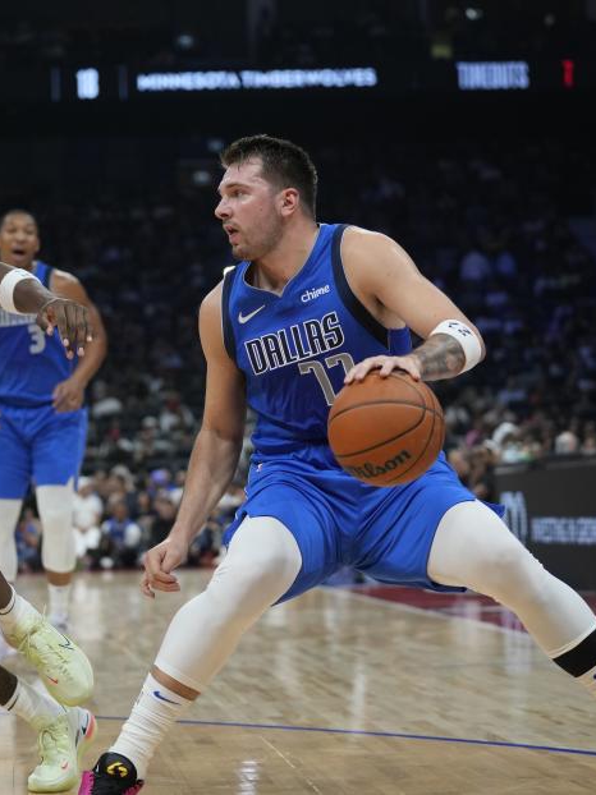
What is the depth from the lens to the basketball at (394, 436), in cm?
323.4
